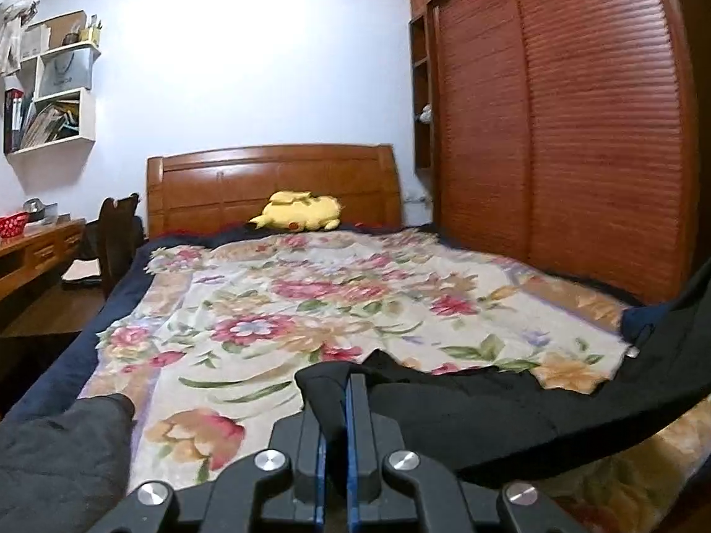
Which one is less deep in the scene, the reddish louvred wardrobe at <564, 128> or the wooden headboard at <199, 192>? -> the reddish louvred wardrobe
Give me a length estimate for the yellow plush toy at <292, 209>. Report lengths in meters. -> 0.387 m
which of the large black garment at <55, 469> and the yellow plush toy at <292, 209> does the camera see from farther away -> the yellow plush toy
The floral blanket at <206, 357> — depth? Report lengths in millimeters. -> 759 mm
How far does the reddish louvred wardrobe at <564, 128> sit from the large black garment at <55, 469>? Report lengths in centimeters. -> 153.9 cm
